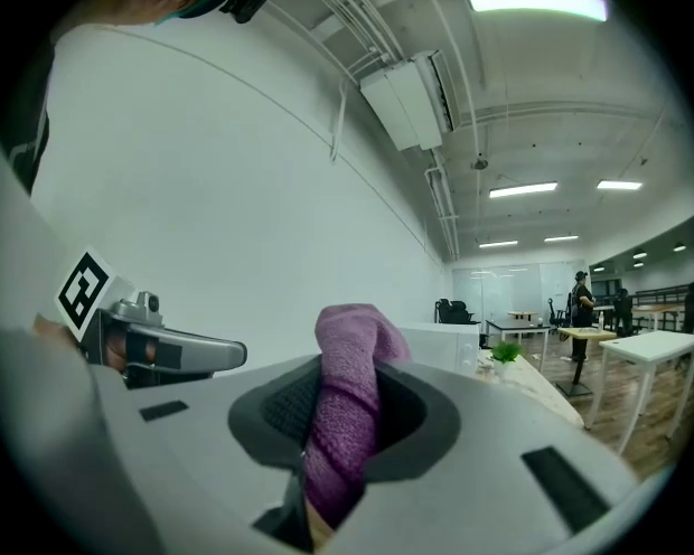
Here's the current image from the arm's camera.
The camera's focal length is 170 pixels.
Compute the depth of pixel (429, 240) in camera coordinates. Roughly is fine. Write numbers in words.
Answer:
three hundred forty-six centimetres
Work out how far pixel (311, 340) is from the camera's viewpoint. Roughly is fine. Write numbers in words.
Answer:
eighty-one centimetres
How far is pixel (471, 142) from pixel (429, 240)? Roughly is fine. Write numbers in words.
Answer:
two hundred seven centimetres
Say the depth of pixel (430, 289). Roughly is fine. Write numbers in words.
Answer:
three hundred twenty centimetres
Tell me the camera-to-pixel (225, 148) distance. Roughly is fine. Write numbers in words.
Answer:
forty-eight centimetres
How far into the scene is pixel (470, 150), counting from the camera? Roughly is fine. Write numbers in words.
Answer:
two hundred nine centimetres
